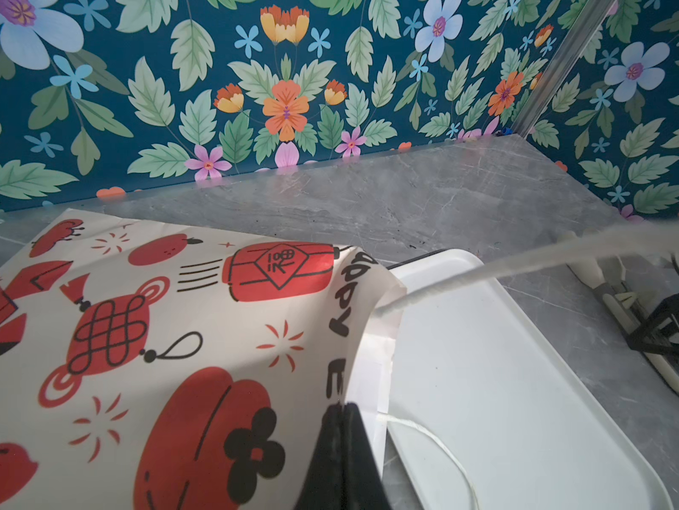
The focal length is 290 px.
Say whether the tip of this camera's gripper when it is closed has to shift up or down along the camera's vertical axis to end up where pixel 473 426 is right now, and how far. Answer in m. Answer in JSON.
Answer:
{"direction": "down", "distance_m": 0.103}

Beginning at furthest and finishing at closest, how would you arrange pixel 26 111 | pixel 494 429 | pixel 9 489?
pixel 26 111 > pixel 494 429 > pixel 9 489

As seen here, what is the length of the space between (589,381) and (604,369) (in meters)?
0.032

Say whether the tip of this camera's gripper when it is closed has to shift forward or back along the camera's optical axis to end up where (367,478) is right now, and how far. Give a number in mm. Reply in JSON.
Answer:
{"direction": "back", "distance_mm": 30}

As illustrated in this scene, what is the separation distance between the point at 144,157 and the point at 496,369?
0.502 metres

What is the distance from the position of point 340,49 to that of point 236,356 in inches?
16.15

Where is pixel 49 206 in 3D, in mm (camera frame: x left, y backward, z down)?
(366, -367, -57)

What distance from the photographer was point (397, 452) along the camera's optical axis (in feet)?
0.821

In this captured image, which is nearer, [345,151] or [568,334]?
[568,334]

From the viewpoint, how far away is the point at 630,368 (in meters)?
0.336

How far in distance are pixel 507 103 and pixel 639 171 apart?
0.282 meters

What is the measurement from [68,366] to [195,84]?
31.8 centimetres

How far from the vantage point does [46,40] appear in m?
0.282

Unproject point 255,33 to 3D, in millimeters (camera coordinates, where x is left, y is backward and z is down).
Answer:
(102, -351, -252)

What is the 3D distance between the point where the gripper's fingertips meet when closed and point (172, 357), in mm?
127

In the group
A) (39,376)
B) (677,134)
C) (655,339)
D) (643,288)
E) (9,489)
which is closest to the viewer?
(9,489)

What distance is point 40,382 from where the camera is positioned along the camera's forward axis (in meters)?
0.177

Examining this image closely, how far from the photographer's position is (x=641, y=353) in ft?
1.148

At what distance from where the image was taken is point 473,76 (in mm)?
544

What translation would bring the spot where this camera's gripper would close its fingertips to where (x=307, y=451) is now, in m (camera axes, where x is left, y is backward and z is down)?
(0.014, -0.025, 0.025)

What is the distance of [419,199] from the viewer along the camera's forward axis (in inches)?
18.53

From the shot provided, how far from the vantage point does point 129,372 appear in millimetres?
171

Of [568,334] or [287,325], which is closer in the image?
[287,325]

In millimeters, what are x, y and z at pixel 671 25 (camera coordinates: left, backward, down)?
(-553, -468, -356)

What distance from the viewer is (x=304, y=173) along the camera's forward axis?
466mm

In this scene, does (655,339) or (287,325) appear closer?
(287,325)

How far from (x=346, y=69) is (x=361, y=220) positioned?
21.3cm
